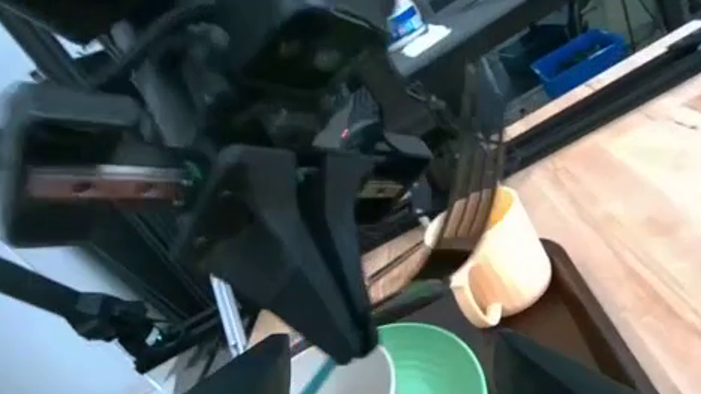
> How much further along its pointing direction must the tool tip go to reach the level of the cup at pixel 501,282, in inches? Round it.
11
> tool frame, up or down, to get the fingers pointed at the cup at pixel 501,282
down
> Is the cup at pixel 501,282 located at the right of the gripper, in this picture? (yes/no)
Yes.
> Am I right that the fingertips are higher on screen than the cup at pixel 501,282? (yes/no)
No.
